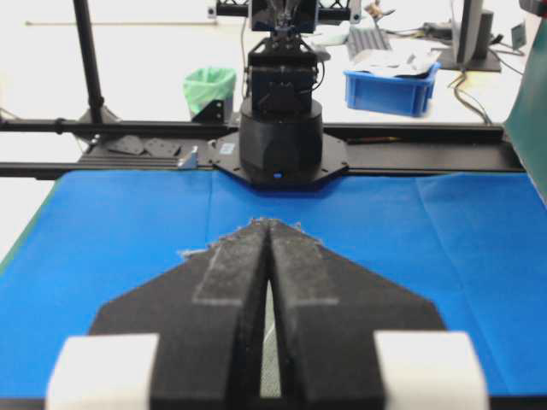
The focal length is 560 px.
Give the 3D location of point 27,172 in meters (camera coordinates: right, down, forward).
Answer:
(-0.349, -0.059, 0.800)

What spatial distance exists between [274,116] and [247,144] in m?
0.058

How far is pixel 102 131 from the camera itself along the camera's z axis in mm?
891

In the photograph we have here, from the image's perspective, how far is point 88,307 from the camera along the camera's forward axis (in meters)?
0.550

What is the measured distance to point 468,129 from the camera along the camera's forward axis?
0.885 m

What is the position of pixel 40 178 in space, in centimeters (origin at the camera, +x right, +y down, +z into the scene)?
(-33.1, -4.9, 80.1)

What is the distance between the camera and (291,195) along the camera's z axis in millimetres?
742

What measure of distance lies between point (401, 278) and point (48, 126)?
2.036ft

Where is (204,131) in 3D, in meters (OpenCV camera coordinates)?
(-0.104, -0.129, 0.883)

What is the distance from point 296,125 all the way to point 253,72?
8.7 cm

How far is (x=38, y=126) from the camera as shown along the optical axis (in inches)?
35.57

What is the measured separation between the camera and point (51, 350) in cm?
50.7

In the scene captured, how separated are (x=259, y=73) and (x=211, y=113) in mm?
225

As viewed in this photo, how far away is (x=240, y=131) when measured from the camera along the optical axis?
2.470ft

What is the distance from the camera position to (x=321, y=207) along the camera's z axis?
716 mm

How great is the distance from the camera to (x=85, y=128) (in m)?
0.892
